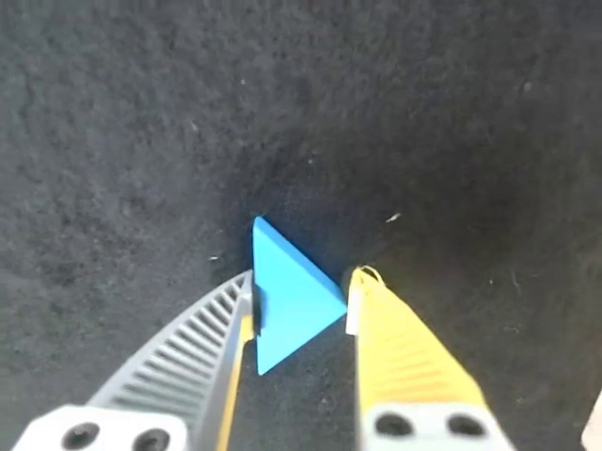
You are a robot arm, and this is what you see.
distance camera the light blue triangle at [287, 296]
10.6 cm
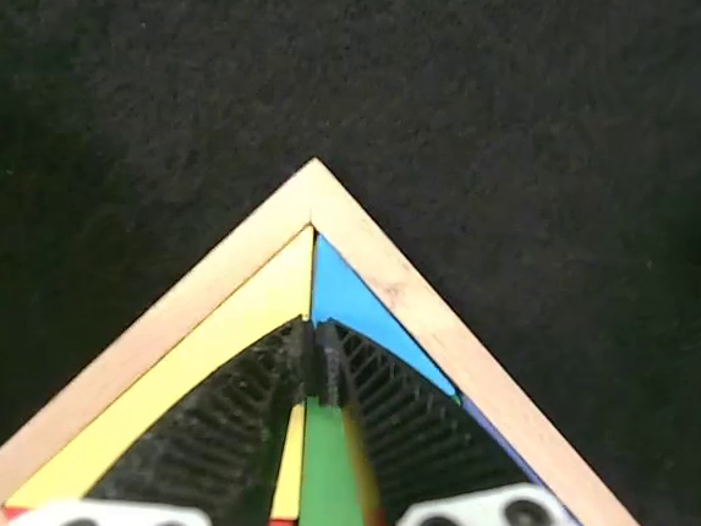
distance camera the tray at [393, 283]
12.8 cm
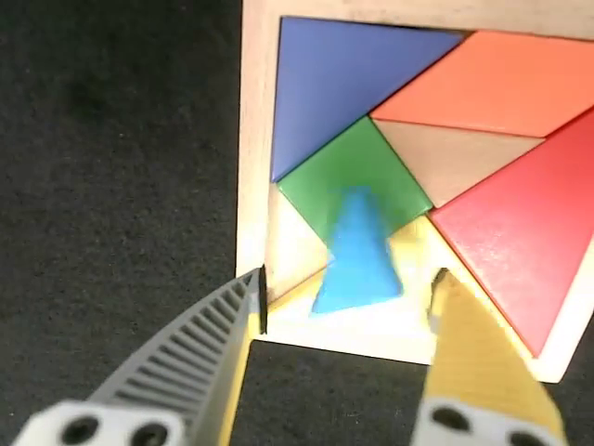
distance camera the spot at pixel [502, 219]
13.0 cm
